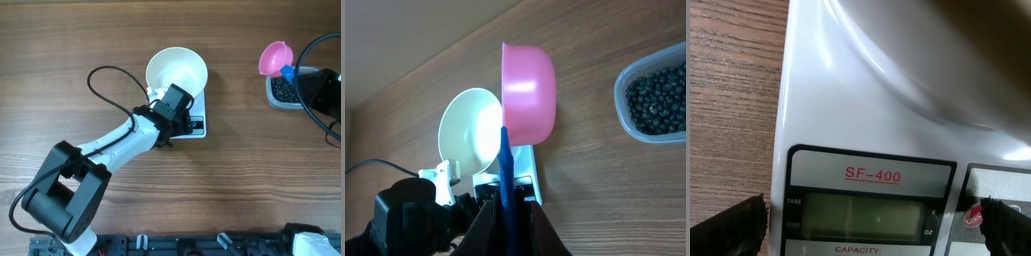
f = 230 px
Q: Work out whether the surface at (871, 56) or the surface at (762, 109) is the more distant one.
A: The surface at (762, 109)
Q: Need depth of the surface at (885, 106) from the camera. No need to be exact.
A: Approx. 3 inches
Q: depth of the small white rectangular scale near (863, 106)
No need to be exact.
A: Approx. 3 inches
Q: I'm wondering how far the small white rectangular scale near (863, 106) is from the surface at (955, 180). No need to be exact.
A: Approx. 2 inches
